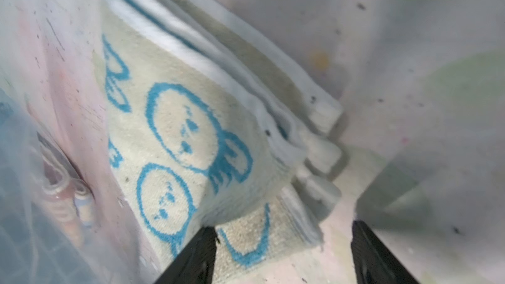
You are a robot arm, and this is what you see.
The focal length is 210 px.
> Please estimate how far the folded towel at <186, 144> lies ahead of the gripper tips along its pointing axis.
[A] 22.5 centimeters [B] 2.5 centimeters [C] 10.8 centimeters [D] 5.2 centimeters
B
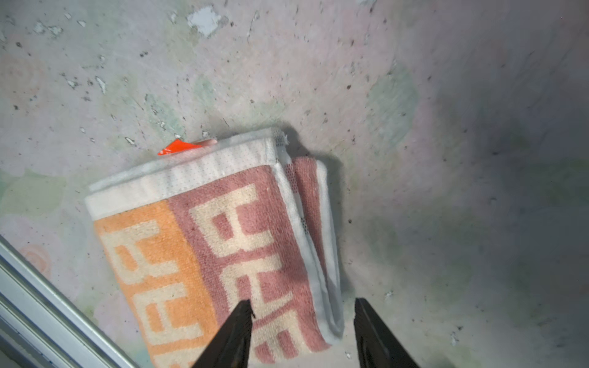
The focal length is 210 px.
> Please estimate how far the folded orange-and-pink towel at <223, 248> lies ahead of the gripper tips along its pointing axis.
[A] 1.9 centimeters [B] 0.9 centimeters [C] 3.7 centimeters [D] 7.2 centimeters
C
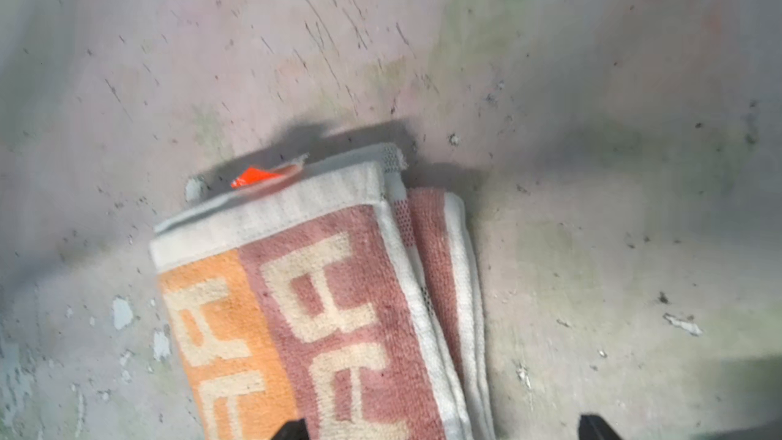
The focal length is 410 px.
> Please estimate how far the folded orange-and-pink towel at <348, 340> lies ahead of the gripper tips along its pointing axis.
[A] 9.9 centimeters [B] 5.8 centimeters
B
